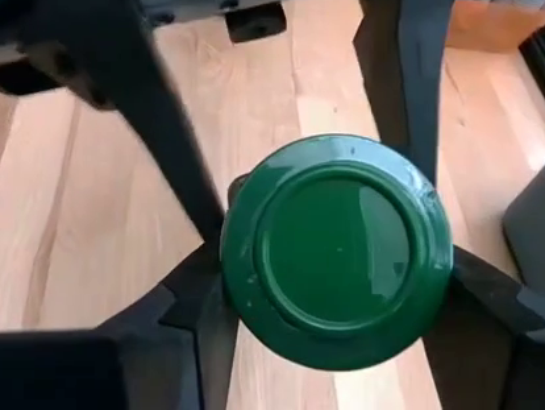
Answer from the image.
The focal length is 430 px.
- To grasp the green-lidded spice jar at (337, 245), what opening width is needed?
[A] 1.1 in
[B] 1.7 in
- [B] 1.7 in
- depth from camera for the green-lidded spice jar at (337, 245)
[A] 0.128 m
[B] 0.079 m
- [B] 0.079 m
